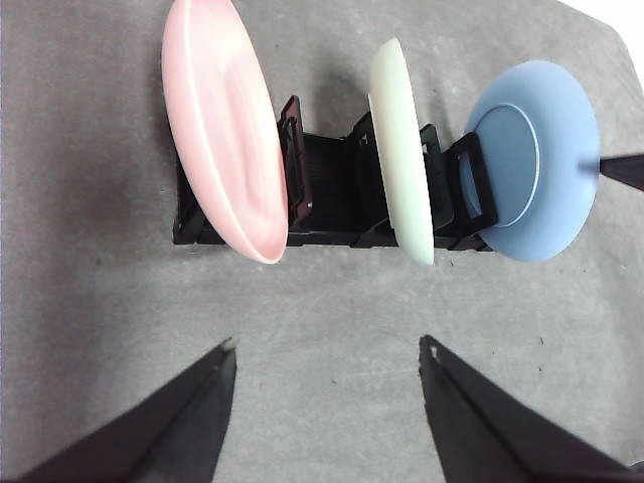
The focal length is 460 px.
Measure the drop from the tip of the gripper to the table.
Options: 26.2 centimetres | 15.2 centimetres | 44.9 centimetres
26.2 centimetres
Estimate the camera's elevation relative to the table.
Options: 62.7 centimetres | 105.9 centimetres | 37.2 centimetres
37.2 centimetres
